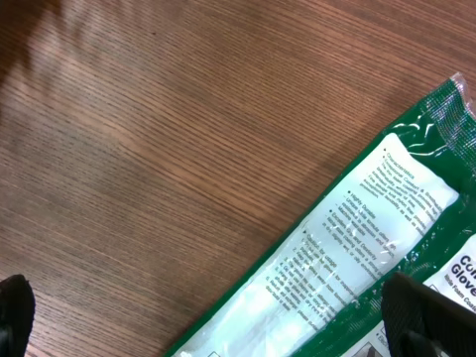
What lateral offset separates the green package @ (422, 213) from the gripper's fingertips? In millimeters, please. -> Right 117 mm.
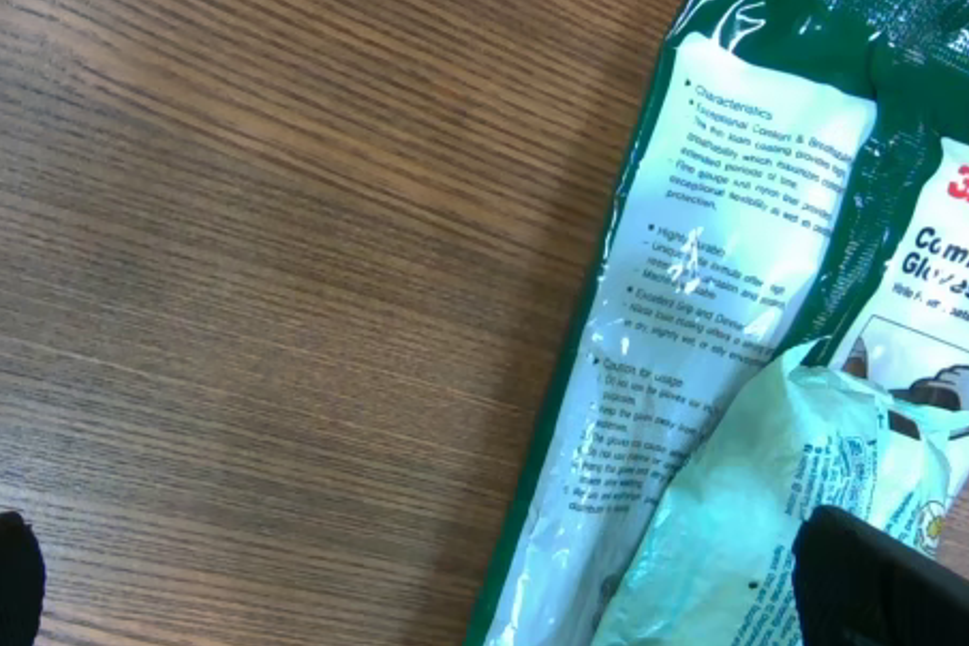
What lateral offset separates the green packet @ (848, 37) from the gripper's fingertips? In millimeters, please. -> Right 98 mm.
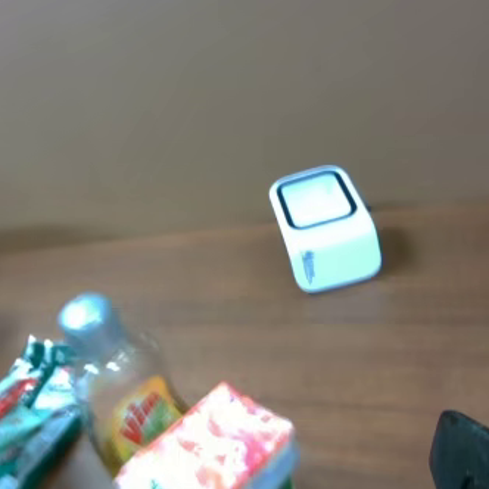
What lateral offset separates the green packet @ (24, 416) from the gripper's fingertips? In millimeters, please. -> Left 153 mm.
